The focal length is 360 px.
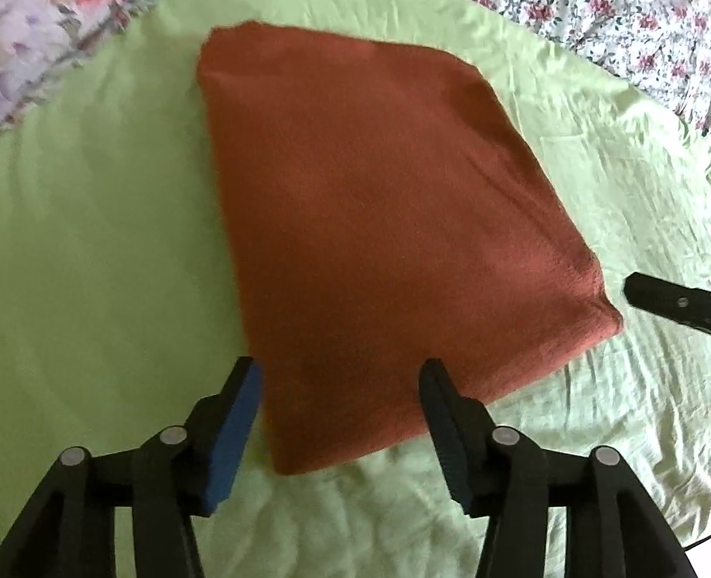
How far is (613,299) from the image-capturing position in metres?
0.276

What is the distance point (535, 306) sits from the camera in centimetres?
19.5

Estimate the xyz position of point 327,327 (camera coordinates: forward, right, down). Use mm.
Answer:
(158, -12, 17)

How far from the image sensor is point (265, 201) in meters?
0.170

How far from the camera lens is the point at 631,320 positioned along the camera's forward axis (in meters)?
0.272

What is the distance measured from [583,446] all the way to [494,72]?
0.404 metres

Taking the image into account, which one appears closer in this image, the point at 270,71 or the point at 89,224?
the point at 89,224

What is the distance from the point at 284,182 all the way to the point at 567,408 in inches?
9.08

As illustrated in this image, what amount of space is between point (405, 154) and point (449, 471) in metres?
0.183

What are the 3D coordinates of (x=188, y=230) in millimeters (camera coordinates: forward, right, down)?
(188, -94, -33)

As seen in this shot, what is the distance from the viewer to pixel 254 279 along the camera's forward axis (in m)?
0.160

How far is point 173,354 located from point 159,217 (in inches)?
3.23

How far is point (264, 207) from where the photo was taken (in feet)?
0.555

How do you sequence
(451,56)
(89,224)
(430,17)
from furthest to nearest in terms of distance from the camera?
1. (430,17)
2. (451,56)
3. (89,224)

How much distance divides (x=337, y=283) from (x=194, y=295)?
0.249 ft

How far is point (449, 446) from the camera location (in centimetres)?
8.5

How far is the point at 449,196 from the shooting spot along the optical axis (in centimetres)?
20.7

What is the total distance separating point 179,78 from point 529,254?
0.290 meters

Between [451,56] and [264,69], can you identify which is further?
[451,56]

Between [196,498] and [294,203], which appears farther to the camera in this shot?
[294,203]

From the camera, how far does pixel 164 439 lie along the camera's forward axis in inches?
2.83

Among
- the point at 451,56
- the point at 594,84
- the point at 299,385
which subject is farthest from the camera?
the point at 594,84

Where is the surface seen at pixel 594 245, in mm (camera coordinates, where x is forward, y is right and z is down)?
(292, 228, -38)
